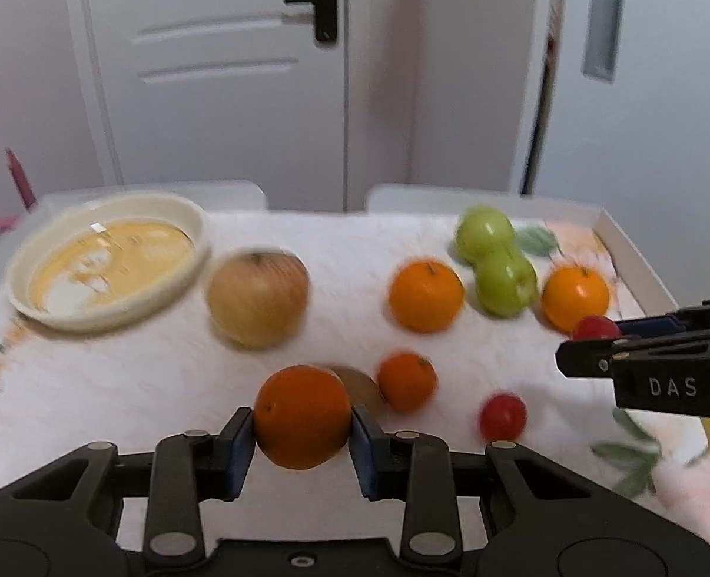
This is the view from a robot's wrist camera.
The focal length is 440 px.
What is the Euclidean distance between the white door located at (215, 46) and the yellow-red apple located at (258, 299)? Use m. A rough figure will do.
1.12 m
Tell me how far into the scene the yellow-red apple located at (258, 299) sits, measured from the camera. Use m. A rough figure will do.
0.27 m
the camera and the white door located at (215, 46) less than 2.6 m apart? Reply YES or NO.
YES
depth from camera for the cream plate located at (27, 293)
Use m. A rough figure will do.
0.32 m
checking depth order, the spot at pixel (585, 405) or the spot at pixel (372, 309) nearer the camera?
the spot at pixel (585, 405)
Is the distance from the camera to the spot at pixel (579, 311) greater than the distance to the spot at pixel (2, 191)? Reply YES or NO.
NO
